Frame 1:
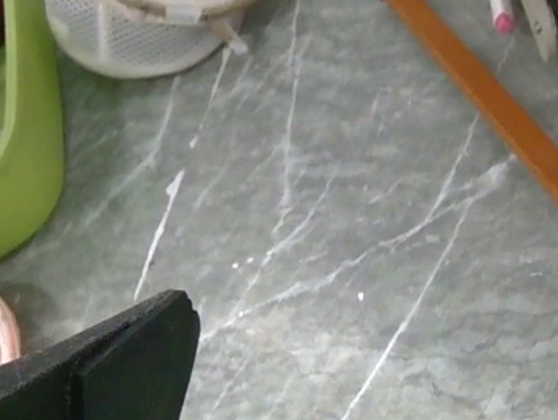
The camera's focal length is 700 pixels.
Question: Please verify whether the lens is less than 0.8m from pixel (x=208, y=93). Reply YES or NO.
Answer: YES

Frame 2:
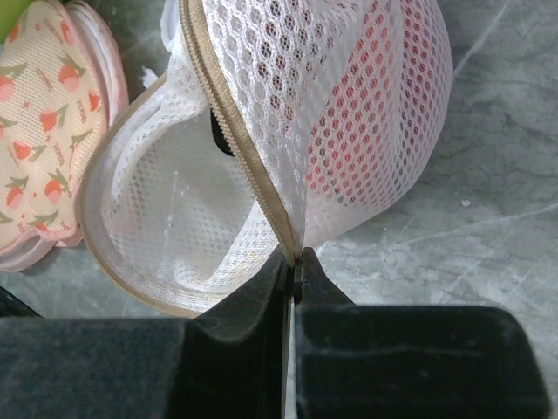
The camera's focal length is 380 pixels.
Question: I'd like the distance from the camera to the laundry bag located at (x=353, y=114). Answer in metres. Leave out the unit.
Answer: 0.135

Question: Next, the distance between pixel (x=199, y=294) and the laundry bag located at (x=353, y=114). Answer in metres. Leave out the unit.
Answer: 0.122

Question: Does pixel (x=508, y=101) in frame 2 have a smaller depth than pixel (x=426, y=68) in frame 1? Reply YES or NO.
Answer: YES

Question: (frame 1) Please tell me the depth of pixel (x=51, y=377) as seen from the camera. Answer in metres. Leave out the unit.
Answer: 0.103

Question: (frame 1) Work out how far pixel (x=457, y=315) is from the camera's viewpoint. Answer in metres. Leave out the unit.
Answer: 0.376

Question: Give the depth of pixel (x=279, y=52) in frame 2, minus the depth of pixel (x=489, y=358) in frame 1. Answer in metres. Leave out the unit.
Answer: -0.251

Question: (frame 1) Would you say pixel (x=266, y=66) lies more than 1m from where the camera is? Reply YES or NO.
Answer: NO

